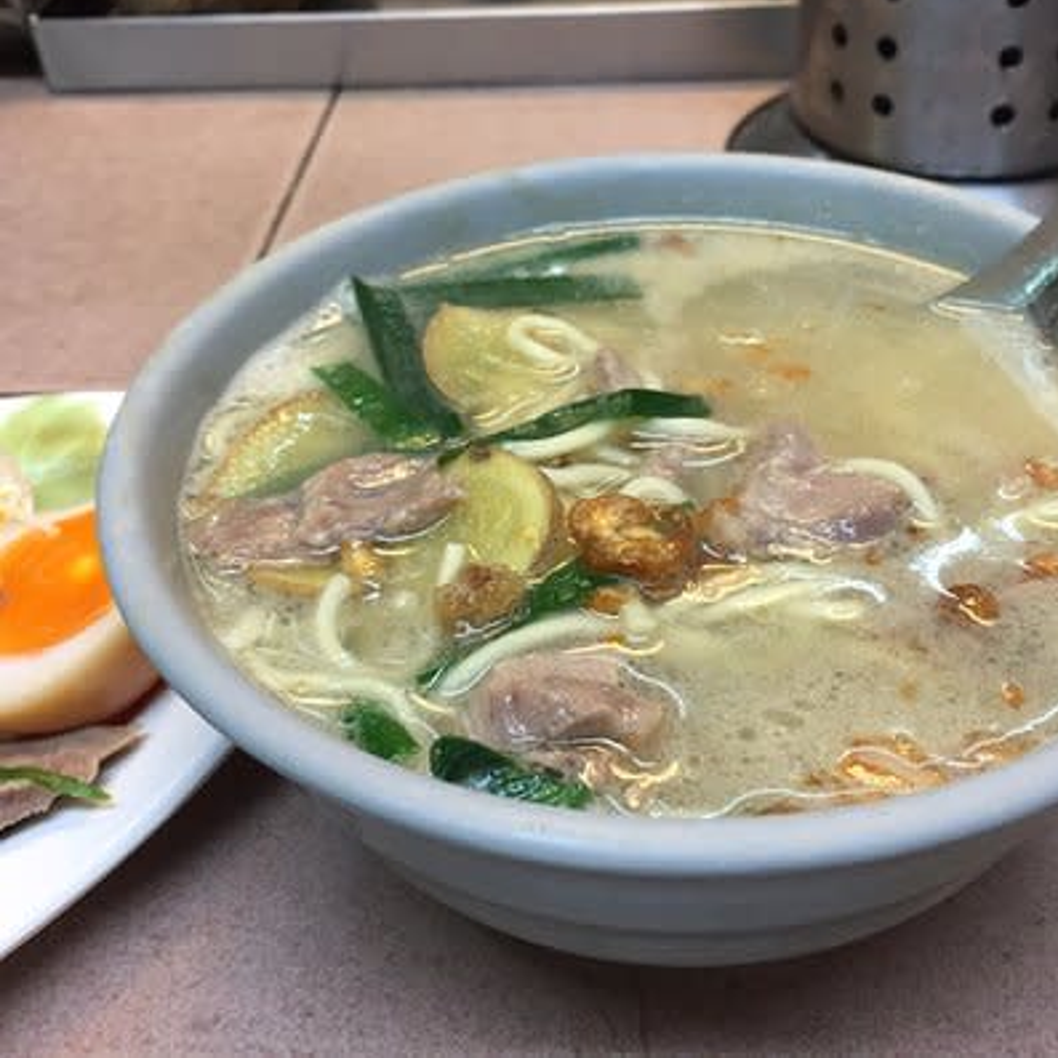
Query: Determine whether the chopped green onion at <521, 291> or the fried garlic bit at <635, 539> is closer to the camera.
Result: The fried garlic bit.
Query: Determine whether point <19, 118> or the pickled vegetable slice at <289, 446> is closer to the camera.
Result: The pickled vegetable slice at <289, 446>.
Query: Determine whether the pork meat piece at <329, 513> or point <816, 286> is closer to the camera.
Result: The pork meat piece at <329, 513>.
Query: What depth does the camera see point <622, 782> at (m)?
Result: 0.308 m.
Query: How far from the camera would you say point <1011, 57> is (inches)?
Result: 18.7 in.
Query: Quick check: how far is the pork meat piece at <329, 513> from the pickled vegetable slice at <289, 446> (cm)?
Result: 2.3 cm.
